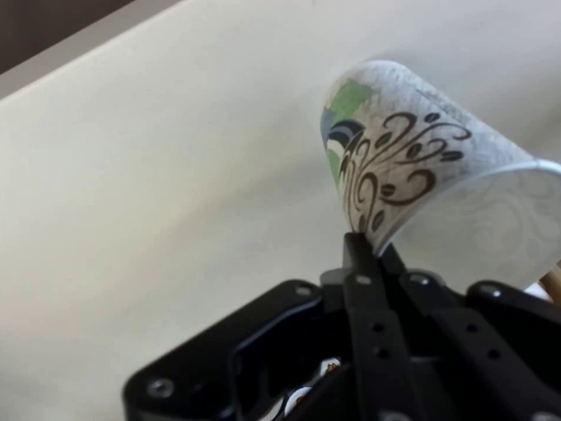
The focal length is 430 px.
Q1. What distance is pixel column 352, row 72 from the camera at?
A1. About 9.1 in

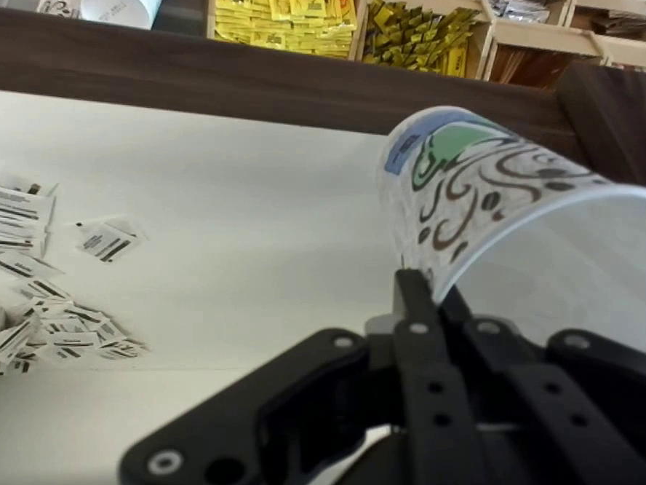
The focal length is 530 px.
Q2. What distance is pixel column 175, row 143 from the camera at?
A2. About 10.0 in

